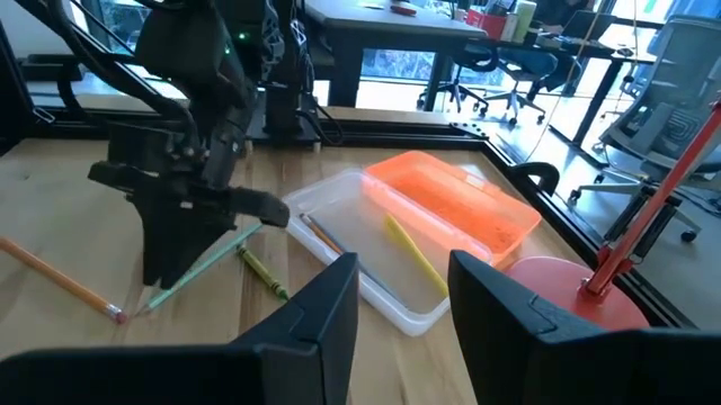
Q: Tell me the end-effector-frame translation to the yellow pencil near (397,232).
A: right: 0.023 metres; down: 0.131 metres; forward: 0.305 metres
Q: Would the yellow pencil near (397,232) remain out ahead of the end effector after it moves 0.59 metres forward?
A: no
